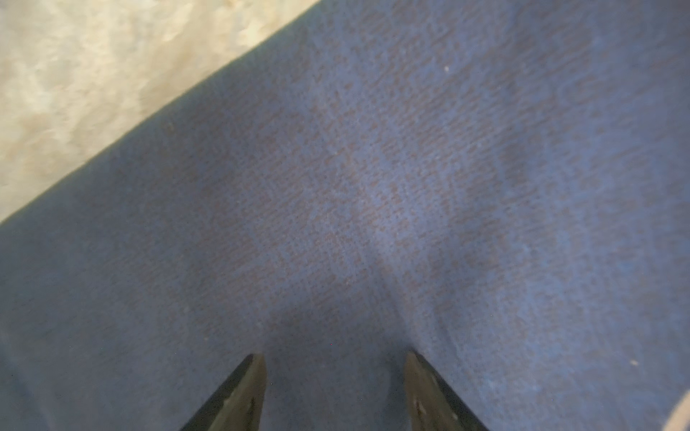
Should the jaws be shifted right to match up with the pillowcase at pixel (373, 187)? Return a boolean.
true

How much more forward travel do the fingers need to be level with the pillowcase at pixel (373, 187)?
about 21 mm

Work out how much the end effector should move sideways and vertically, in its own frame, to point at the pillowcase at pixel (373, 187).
12 mm to the right / 59 mm up

